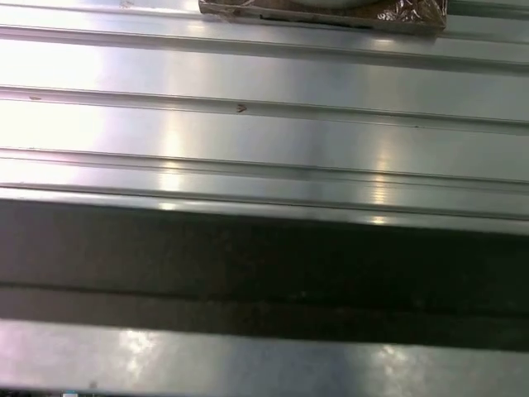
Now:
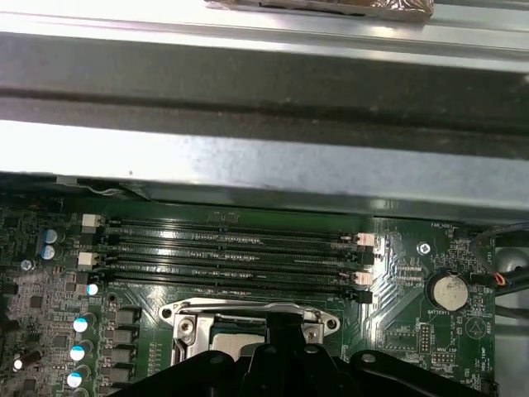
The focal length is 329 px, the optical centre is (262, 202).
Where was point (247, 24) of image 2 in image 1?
[246, 38]
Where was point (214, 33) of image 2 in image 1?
[211, 48]
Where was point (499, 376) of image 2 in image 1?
out of view
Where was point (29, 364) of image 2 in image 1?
out of view
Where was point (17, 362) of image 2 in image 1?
out of view
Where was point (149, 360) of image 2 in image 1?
out of view
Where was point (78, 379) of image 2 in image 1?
out of view
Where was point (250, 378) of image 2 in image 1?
out of view
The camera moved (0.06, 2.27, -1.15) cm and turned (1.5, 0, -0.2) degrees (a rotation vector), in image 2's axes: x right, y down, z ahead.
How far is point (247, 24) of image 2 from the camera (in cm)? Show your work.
Same point in image 1: (246, 38)
Lens distortion: small
Corrected for the turn = (246, 38) rotated by (-1.5, 0, 0.2) degrees = (247, 49)
Disparity in y = 49 − 24 = 25 px
Pixels from centre = 49 − 202 = -153 px
Depth = (focal length × move down − pixels from centre × move ahead) ÷ disparity = (329 × 2.27 − (-153) × (-1.15)) ÷ 25 = (746.83 − 175.95) ÷ 25 = 570.88 ÷ 25 = 22.8 cm
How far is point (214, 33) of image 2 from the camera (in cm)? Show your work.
Same point in image 1: (211, 48)
Lens distortion: small
Corrected for the turn = (211, 48) rotated by (-1.5, 0, 0.2) degrees = (212, 58)
Disparity in y = 58 − 33 = 25 px
Pixels from centre = 58 − 202 = -144 px
Depth = (focal length × move down − pixels from centre × move ahead) ÷ disparity = (329 × 2.27 − (-144) × (-1.15)) ÷ 25 = (746.83 − 165.6) ÷ 25 = 581.23 ÷ 25 = 23.2 cm
